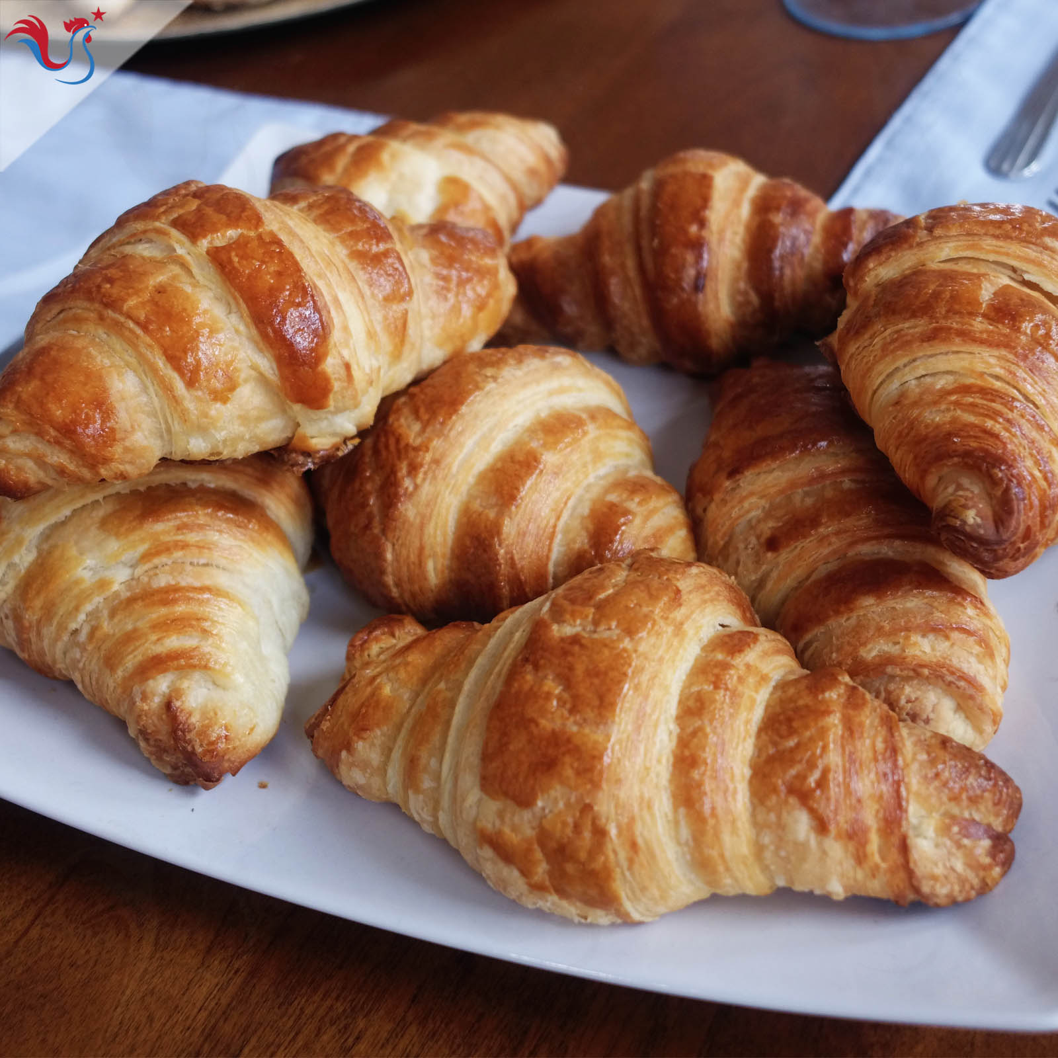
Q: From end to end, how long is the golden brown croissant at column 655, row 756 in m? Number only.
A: 0.135
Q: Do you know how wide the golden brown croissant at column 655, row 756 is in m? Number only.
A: 0.070
